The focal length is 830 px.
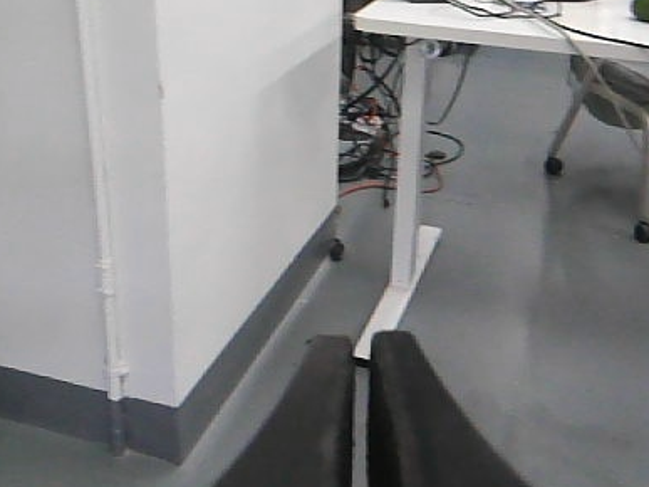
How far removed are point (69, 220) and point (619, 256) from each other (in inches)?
62.30

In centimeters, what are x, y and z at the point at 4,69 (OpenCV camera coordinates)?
(-48.2, -26.3, 125.8)

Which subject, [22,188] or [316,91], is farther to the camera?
[316,91]

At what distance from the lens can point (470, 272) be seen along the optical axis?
6.883 feet

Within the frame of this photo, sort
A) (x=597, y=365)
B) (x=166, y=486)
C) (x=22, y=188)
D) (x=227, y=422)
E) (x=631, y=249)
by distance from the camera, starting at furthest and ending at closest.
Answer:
(x=631, y=249), (x=597, y=365), (x=227, y=422), (x=166, y=486), (x=22, y=188)

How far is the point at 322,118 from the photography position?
187.1cm

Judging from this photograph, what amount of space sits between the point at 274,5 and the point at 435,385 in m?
1.485

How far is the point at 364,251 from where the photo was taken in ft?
7.119

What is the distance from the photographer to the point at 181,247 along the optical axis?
1334mm

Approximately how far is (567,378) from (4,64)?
4.002ft

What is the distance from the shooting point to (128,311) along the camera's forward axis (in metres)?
1.368

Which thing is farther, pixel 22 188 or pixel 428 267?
pixel 428 267

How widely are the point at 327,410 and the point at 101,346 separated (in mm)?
1391

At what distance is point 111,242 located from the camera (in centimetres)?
131.6

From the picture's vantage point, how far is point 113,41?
3.836 feet

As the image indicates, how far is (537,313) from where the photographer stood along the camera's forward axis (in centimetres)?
193.6

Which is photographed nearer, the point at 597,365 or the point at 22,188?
the point at 22,188

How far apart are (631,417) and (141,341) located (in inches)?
37.07

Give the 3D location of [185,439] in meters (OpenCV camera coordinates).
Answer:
(-0.239, 0.336, 1.471)

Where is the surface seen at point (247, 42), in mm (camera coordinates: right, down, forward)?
(-135, -352, 1435)

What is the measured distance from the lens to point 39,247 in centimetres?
137.7

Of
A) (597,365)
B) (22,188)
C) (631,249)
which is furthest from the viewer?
(631,249)

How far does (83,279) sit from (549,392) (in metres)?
0.933
